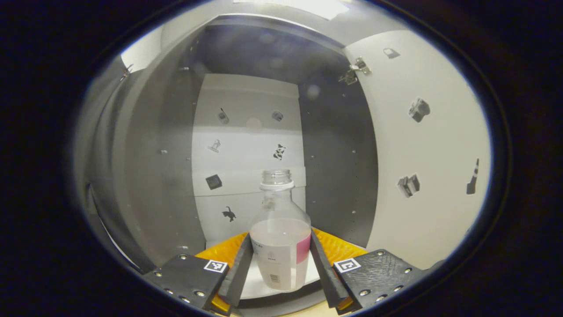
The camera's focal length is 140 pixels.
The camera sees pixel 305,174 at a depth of 58 centimeters.
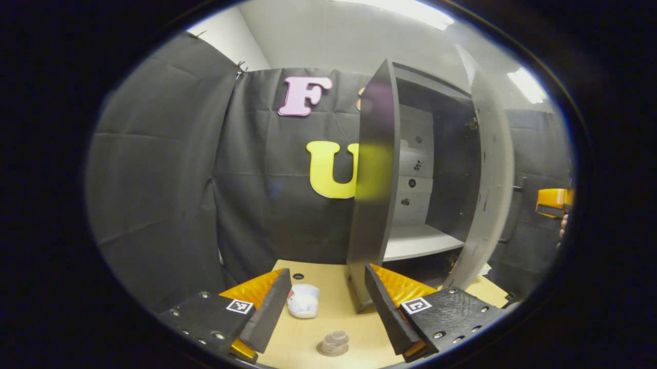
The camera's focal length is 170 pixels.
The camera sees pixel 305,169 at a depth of 96 centimeters.
